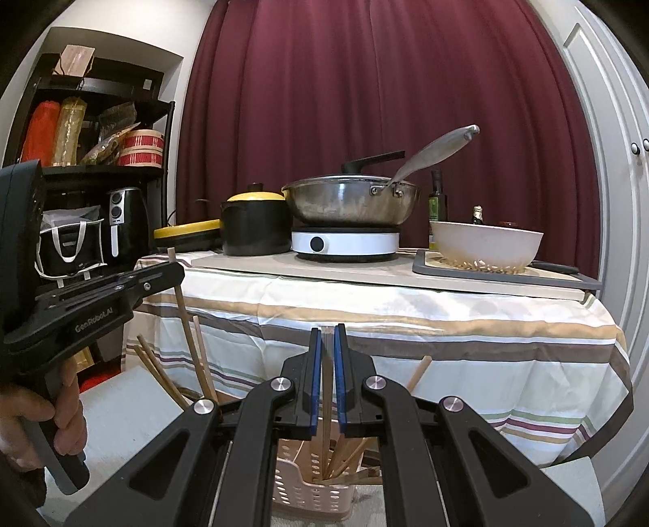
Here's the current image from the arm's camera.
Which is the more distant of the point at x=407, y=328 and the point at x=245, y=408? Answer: point at x=407, y=328
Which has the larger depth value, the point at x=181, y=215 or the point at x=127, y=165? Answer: point at x=181, y=215
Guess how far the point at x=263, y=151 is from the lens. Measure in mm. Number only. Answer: 943
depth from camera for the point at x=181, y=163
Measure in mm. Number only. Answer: 991
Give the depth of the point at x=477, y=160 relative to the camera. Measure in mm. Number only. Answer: 672
